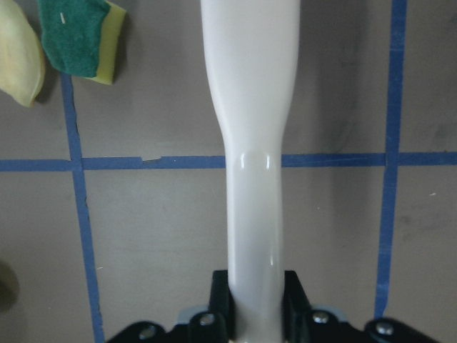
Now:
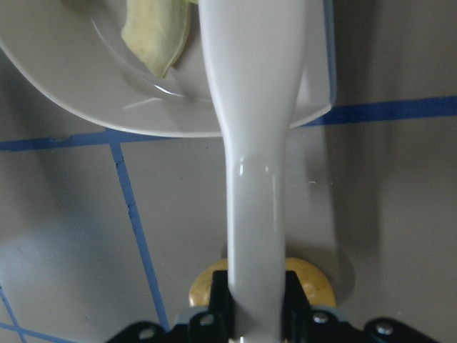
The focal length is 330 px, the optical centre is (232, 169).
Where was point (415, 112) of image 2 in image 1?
[34, 167]
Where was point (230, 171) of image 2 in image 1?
moved
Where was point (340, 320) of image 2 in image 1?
on the gripper
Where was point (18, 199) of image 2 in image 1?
out of view
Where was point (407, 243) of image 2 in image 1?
[45, 255]
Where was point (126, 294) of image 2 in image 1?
out of view
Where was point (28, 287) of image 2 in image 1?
out of view
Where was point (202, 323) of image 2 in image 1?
on the gripper
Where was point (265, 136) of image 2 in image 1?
moved
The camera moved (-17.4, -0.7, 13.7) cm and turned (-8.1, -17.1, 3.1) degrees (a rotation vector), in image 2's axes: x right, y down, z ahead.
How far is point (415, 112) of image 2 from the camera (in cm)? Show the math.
Same point in image 1: (34, 167)
Lens distortion: small
Corrected for the turn = (34, 167) rotated by (8.1, 17.1, -3.1) degrees = (149, 130)
Shift in x = 149 - 415 = -266 px
Pixels from centre = 149 - 232 = -83 px
Depth = (focal length × move right - pixels from centre × move ahead) / shift = (330 × (-17.4) - (-83) × 13.7) / (-266) = (-5742 - (-1137.1)) / (-266) = -4604.9 / (-266) = 17.3 cm
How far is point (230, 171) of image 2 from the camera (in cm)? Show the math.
Same point in image 1: it moved, so can't triangulate
Depth by eye ≈ 10.9 cm
